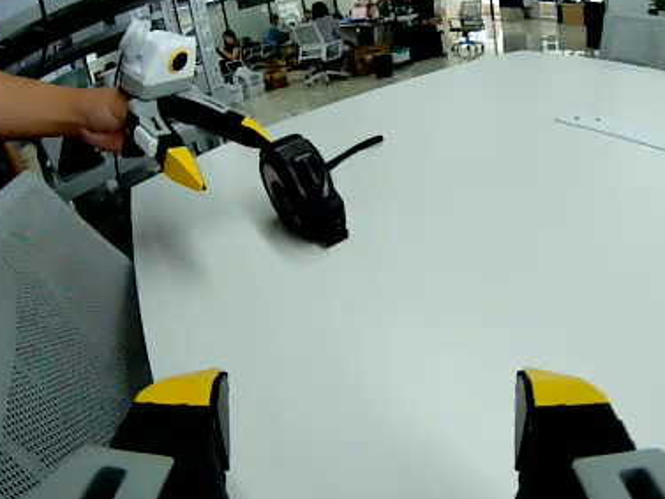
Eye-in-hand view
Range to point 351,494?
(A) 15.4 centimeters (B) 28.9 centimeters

A

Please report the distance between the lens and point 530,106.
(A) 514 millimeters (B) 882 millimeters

A

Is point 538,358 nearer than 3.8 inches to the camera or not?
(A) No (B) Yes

A

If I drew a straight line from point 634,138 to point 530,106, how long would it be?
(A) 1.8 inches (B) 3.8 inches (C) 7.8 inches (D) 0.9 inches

C

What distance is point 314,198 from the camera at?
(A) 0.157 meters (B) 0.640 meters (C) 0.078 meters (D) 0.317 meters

D

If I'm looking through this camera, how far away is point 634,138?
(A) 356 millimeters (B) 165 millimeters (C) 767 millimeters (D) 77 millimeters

A

